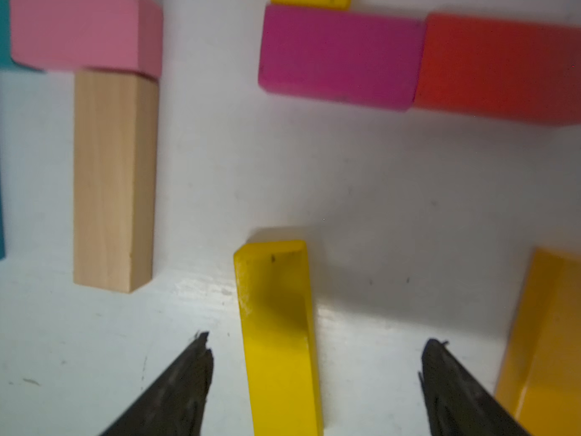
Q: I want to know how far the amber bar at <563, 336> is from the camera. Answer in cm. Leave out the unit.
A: 10.7
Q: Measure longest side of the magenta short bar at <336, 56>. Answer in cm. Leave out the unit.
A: 6.0
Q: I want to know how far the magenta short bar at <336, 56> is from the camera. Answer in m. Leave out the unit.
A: 0.107
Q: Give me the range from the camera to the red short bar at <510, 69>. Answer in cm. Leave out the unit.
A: 9.9
